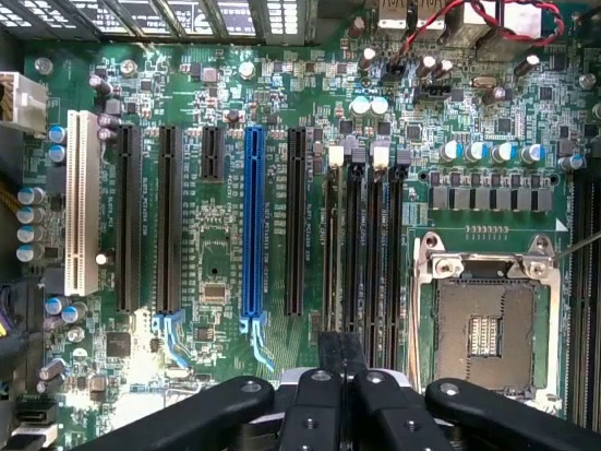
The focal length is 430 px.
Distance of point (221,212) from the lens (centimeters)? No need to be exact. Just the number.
21

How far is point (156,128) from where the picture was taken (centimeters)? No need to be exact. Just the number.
21

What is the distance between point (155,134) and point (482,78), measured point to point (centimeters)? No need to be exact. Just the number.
16

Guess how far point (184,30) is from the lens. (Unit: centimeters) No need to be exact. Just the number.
20

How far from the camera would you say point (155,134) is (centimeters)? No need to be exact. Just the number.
21

